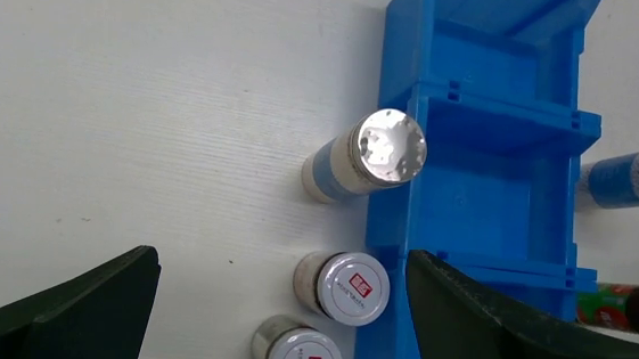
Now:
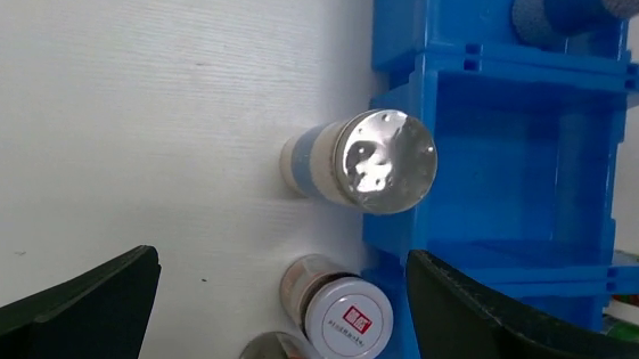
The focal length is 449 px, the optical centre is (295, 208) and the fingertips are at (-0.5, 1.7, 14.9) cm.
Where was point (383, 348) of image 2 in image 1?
[380, 313]
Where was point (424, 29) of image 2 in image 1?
[419, 67]
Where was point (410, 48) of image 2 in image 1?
[408, 86]
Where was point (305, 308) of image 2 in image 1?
[317, 277]
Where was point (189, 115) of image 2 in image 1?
[234, 128]
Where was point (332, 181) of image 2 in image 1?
[348, 162]
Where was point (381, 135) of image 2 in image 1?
[385, 124]
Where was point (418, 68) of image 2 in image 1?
[414, 95]
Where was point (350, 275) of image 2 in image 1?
[355, 253]
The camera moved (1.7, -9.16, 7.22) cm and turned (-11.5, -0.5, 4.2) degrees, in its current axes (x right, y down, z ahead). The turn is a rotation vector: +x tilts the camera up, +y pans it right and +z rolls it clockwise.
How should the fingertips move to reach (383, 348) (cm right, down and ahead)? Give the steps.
Match in image 1: (380, 313)
Lens distortion: small
Without the rotation = (380, 313) rotated by (11.5, 0.5, -4.2) degrees = (386, 215)
Shift in y = 215 − 348 = -133 px
Pixels from centre = 215 − 208 = 7 px
Depth = (focal length × move down − pixels from centre × move ahead) ÷ shift = (449 × (-9.16) − 7 × 7.22) ÷ (-133) = (-4112.84 − 50.54) ÷ (-133) = -4163.38 ÷ (-133) = 31.3 cm
Right of the camera = (x − centre x) × depth ÷ focal length = (383 − 295) × 31.3 ÷ 449 = 6.1 cm
Down from the camera = (y − centre y) × depth ÷ focal length = (348 − 208) × 31.3 ÷ 449 = 9.8 cm
Offset = (right, down, depth) − fingertips = (6.1, 9.8, 31.3) − (-0.5, 1.7, 14.9) = (6.6, 8.1, 16.4) cm
Between the fingers? no
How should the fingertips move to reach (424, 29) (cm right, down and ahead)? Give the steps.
Match in image 1: (419, 67)
Lens distortion: small
Without the rotation = (419, 67) rotated by (11.5, 0.5, -4.2) degrees = (420, -51)
Shift in y = -51 − 29 = -80 px
Pixels from centre = -51 − 208 = -259 px
Depth = (focal length × move down − pixels from centre × move ahead) ÷ shift = (449 × (-9.16) − (-259) × 7.22) ÷ (-80) = (-4112.84 − (-1869.98)) ÷ (-80) = -2242.86 ÷ (-80) = 28.0 cm
Right of the camera = (x − centre x) × depth ÷ focal length = (424 − 295) × 28.0 ÷ 449 = 8.0 cm
Down from the camera = (y − centre y) × depth ÷ focal length = (29 − 208) × 28.0 ÷ 449 = -11.2 cm
Offset = (right, down, depth) − fingertips = (8.0, -11.2, 28.0) − (-0.5, 1.7, 14.9) = (8.5, -12.9, 13.1) cm
Between the fingers? no
